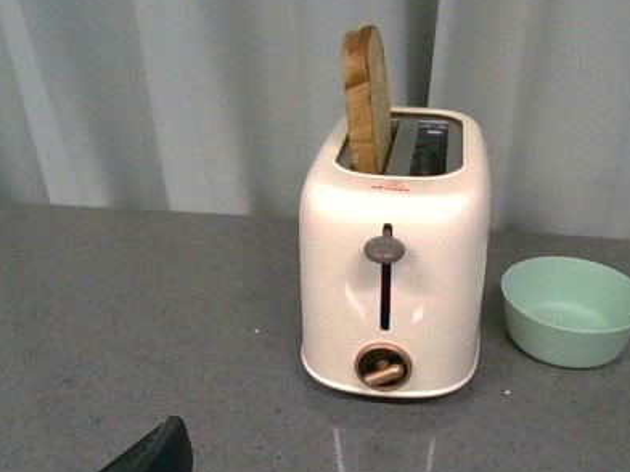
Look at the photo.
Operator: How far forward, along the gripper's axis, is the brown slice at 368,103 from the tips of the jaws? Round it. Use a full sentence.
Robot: For the fingertips to be even with the brown slice at 368,103, the arm must advance 37 cm.
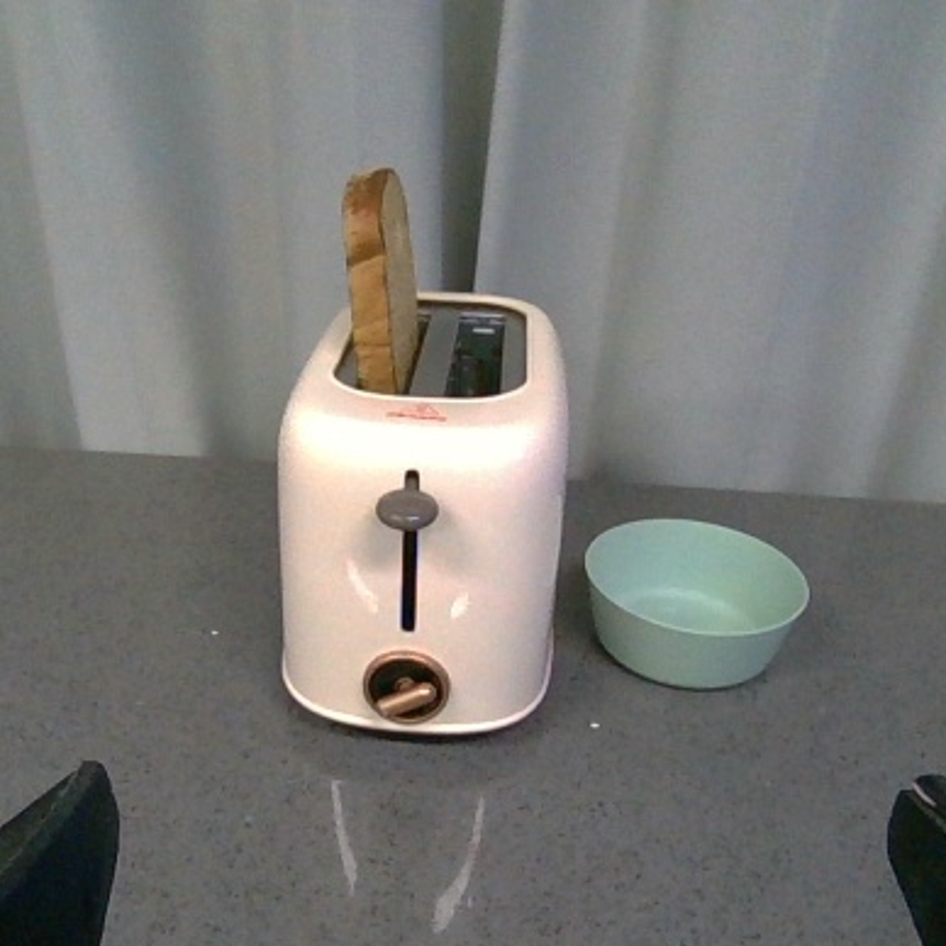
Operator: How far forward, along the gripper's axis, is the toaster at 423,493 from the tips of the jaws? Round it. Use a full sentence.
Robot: For the fingertips to be even with the toaster at 423,493, the arm must advance 27 cm.
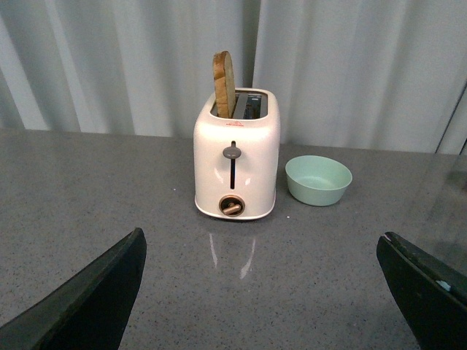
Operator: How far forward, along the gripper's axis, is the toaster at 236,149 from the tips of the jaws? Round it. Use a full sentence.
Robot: For the fingertips to be even with the toaster at 236,149, the arm must advance 27 cm.
